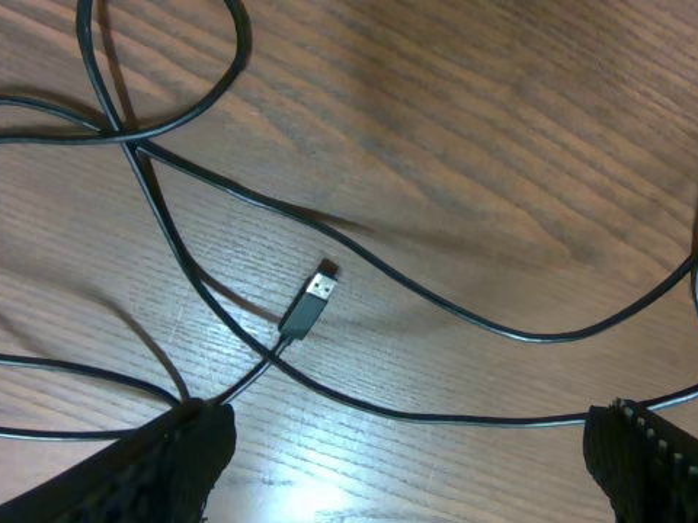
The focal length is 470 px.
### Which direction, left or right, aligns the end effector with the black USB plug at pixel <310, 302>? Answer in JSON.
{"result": "left"}

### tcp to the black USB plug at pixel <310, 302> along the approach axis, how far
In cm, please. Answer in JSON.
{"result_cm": 13.9}

